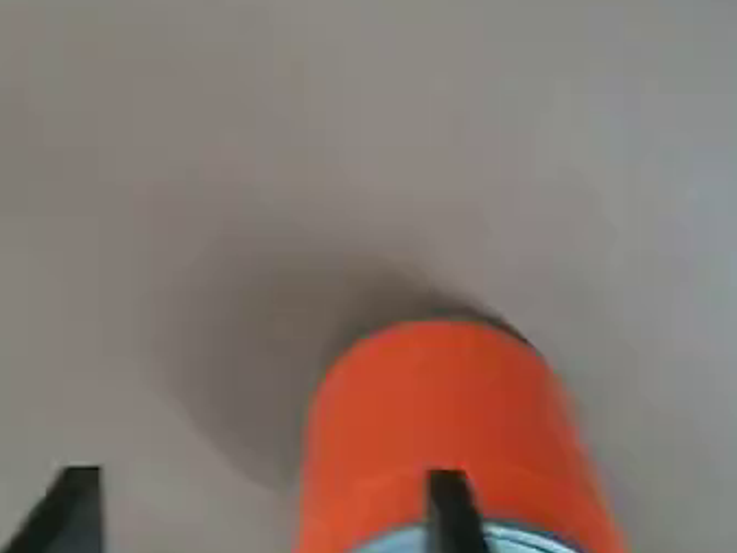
- pixel (604, 215) distance from lens: 53.9 centimeters
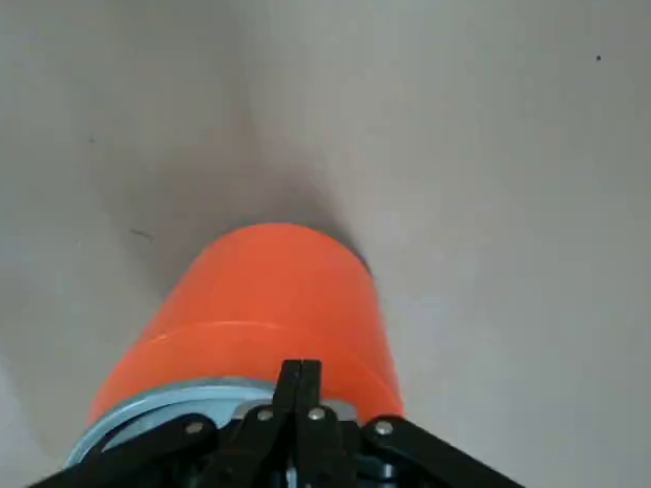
- pixel (219, 268) distance from lens: 24.5 centimeters
